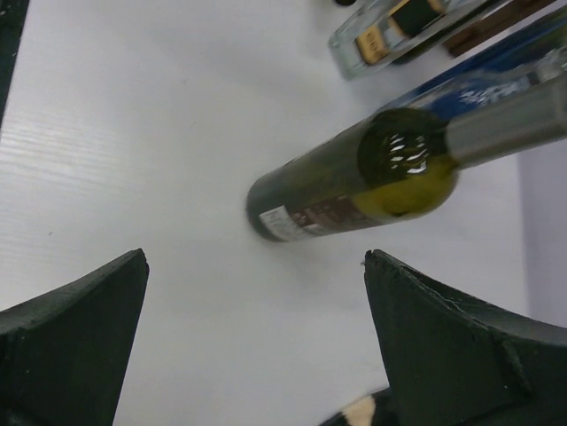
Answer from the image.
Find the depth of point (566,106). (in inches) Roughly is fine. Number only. 7
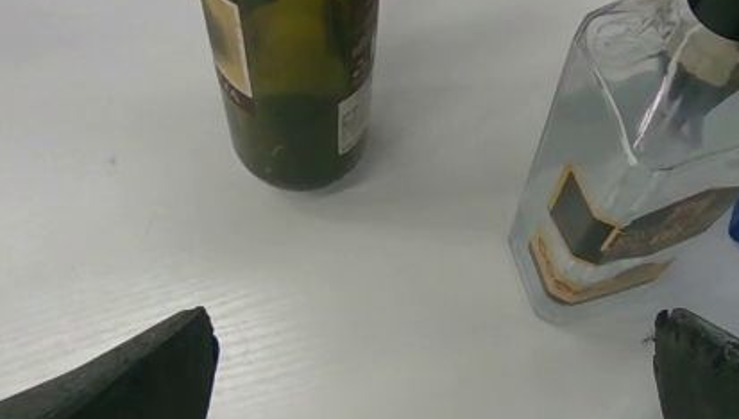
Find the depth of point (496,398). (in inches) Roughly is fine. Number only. 16
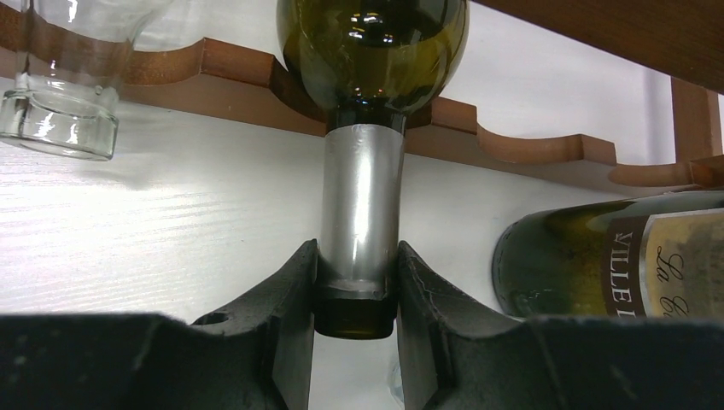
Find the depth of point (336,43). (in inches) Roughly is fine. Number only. 5
